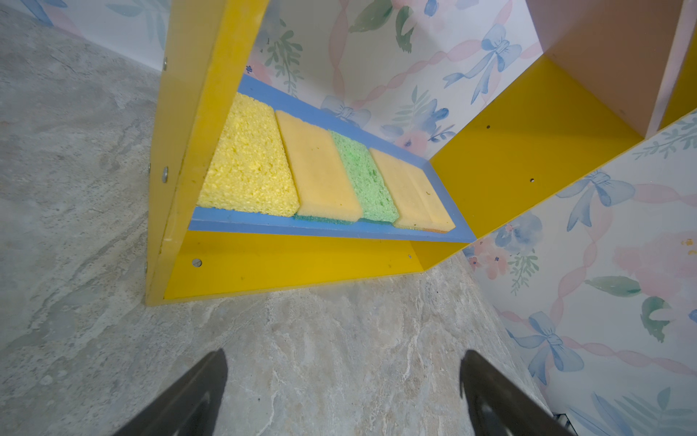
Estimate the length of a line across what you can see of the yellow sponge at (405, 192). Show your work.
Real size ~ 12.4 cm
Edge pixels: (383, 152), (427, 230)
Size in the image = sqrt((427 - 383)**2 + (230 - 152)**2) = 90 px
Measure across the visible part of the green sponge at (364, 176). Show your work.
Real size ~ 11.7 cm
Edge pixels: (349, 138), (382, 222)
Size in the image = sqrt((382 - 349)**2 + (222 - 138)**2) = 90 px
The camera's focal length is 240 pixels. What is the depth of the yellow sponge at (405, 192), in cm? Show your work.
Distance from the camera = focal length * real size / size in the image = 240 * 12.4 / 90 = 33.1 cm
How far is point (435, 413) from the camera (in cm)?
38.1
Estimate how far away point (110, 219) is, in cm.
25.6
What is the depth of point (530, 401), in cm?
6.7
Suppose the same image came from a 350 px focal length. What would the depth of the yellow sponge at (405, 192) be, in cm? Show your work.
Distance from the camera = focal length * real size / size in the image = 350 * 12.4 / 90 = 48.2 cm
